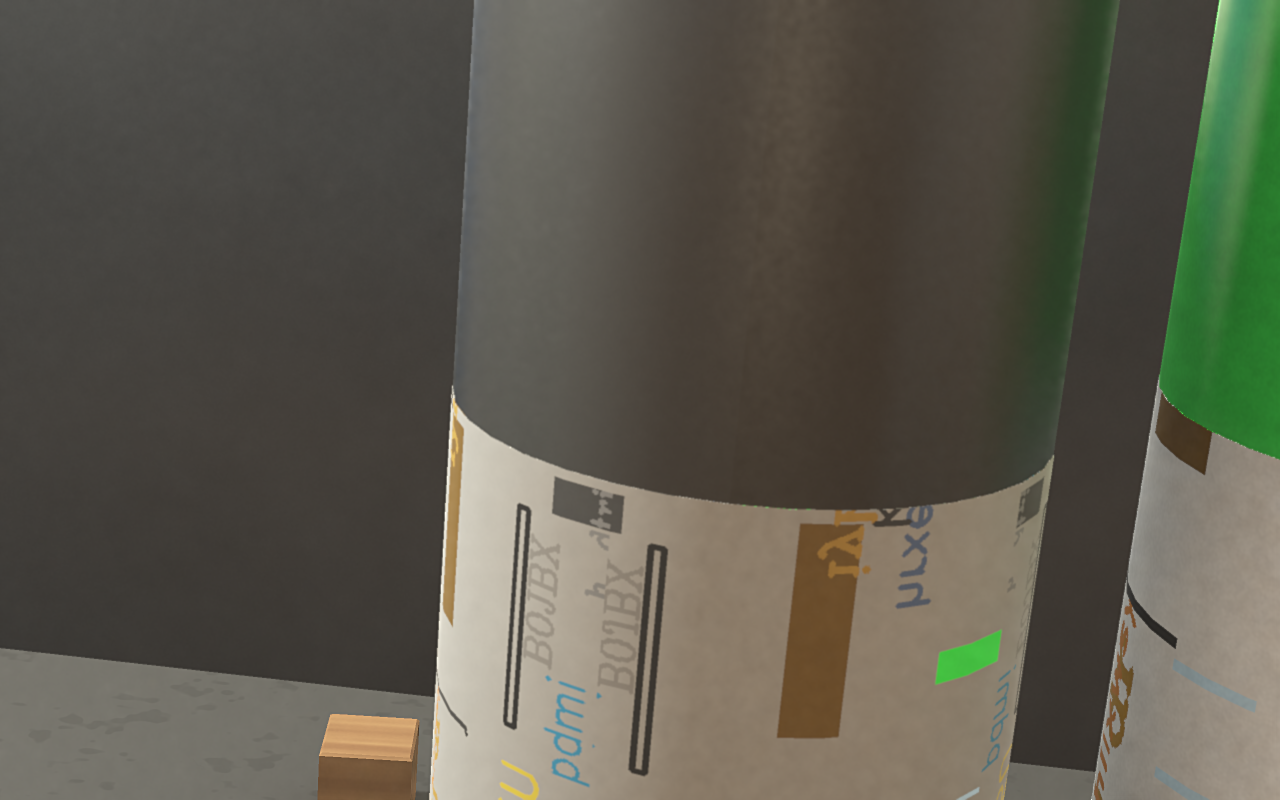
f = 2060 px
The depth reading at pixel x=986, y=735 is 28.9 cm.
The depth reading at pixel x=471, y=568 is 28.8 cm.
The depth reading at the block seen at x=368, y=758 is 47.4 cm.
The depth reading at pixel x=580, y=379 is 26.4 cm.
